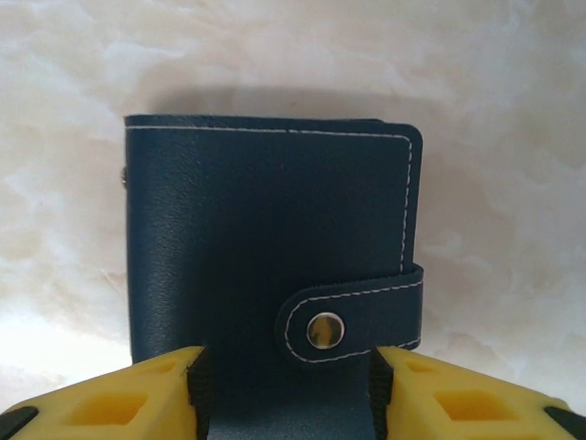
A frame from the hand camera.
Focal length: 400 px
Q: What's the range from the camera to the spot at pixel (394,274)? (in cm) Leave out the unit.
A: 10.4
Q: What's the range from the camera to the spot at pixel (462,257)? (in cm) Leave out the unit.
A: 12.6
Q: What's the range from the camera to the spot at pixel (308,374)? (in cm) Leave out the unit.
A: 10.1
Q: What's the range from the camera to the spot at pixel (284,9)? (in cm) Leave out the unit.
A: 11.3
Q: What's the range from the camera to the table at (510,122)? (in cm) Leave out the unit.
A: 12.3
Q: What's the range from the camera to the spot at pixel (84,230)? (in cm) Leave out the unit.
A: 11.4
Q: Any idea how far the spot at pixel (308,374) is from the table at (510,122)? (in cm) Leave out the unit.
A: 9.8
